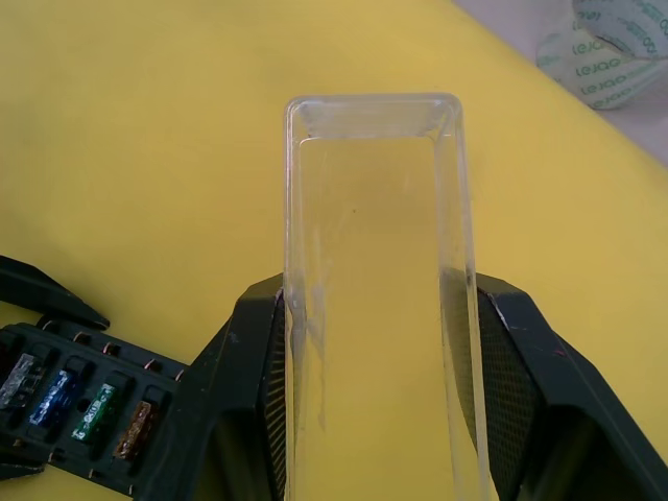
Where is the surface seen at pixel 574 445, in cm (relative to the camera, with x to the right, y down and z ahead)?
(3.5, 2.9, 5.9)

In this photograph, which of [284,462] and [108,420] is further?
[108,420]

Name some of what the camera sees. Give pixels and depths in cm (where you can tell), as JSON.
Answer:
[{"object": "fuse box", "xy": [85, 401], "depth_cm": 15.5}, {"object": "clear cover", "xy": [376, 261]}]

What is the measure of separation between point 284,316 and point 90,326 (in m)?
0.14

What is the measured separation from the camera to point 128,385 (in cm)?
15.8

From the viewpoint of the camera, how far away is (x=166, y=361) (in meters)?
0.17

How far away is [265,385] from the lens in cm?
6.2

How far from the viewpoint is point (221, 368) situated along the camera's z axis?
64mm

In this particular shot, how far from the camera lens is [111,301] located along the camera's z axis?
187mm

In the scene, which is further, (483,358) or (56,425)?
(56,425)

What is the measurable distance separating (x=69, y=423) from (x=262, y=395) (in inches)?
5.29

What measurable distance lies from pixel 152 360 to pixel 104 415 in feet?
0.09

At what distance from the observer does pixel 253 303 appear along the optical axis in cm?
7.6

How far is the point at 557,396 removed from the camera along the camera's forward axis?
0.06 m

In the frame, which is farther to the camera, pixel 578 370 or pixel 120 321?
pixel 120 321

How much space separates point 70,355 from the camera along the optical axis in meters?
0.16

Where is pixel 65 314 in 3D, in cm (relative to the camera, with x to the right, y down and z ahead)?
(-12.2, 2.9, 17.8)

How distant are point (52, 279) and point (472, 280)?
18.5cm
